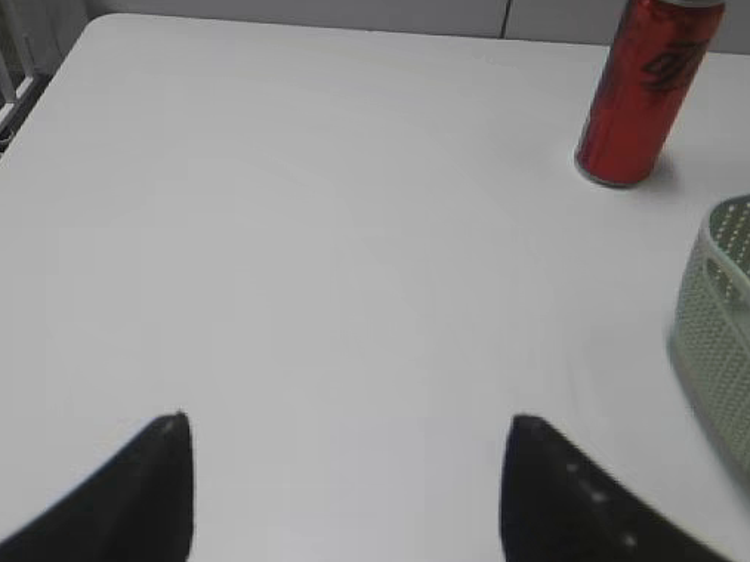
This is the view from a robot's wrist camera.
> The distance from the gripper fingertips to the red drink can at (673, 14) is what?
Distance is 0.420 m.
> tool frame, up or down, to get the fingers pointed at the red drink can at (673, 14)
It's up.
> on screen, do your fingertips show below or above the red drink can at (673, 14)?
In the image, the fingertips are below the red drink can at (673, 14).
